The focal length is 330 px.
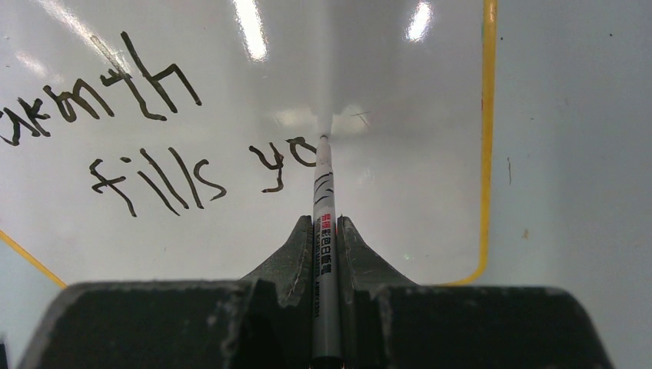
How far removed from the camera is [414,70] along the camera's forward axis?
0.17 metres

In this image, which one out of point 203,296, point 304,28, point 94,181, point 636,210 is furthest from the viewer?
point 636,210

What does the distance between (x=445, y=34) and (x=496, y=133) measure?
183 millimetres

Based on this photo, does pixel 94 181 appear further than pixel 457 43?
Yes

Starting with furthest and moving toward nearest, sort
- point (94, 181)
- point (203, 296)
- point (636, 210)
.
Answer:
point (636, 210), point (94, 181), point (203, 296)

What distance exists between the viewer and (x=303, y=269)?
87mm

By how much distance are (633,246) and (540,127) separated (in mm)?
124

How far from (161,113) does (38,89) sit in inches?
2.47

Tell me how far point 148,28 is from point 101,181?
0.11 m

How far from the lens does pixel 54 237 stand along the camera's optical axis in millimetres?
240

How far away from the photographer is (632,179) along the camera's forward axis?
0.28m

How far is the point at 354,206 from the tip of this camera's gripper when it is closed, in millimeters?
74

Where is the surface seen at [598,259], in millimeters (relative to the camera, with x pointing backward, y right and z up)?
(-277, 229, -62)

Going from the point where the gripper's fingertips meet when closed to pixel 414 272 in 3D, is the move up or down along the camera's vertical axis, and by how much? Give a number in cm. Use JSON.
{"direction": "down", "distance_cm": 5.1}

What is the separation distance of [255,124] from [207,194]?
63 mm

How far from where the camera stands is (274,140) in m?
0.19

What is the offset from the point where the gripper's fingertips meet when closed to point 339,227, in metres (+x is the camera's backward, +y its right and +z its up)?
(0.025, 0.005, 0.002)

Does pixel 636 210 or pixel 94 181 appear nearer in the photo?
pixel 94 181

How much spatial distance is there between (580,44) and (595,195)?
0.471 ft

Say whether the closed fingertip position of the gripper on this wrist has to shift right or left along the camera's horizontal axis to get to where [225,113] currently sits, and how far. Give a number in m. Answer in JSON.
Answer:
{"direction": "left", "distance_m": 0.057}

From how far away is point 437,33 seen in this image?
0.518ft

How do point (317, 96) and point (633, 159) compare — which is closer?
point (317, 96)

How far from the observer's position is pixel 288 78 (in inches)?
6.74

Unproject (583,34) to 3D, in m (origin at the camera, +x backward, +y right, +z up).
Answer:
(-0.309, 0.241, 0.144)

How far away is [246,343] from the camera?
0.101 feet

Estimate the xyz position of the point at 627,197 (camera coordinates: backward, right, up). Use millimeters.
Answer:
(-280, 256, -9)

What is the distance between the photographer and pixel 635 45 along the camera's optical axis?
0.984 ft
